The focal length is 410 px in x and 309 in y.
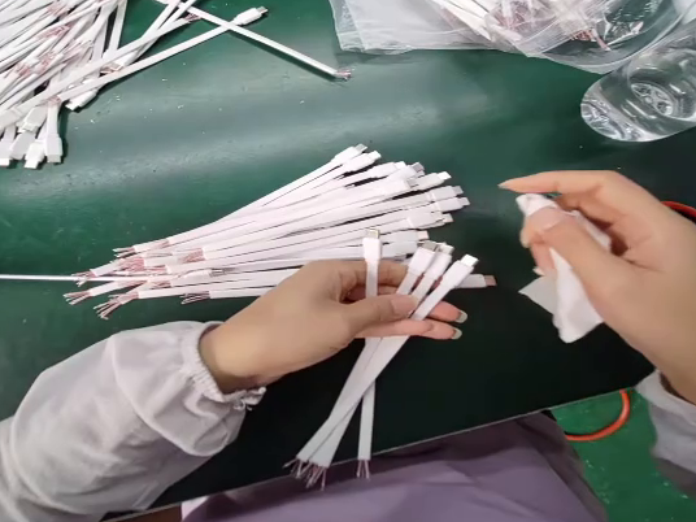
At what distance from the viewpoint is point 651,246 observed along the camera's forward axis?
20.1 cm

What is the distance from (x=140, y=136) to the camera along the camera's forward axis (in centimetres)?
26.7

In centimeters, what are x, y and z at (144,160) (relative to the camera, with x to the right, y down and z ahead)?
(-14.6, -9.3, 26.8)

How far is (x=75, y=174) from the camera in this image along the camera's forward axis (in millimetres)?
262

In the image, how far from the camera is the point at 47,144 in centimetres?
25.3

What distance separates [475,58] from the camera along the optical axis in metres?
0.319

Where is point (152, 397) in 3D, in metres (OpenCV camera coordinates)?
(-0.087, 0.078, 0.192)

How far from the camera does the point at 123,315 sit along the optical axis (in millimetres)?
266

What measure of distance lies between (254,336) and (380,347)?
9.2 cm

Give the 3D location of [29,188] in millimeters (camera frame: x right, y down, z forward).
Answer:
(-223, -64, 258)

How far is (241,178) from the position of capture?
277mm

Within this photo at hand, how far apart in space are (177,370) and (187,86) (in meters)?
0.253

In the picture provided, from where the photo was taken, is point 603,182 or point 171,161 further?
point 171,161

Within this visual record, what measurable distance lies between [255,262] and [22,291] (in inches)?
6.12

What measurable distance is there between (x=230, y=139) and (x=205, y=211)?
0.073 meters

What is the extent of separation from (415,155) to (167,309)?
0.724ft

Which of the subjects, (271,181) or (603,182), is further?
(271,181)

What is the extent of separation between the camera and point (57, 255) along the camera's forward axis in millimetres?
261

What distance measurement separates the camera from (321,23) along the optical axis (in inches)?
11.33

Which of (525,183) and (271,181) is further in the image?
(271,181)

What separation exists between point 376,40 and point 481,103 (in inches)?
4.41
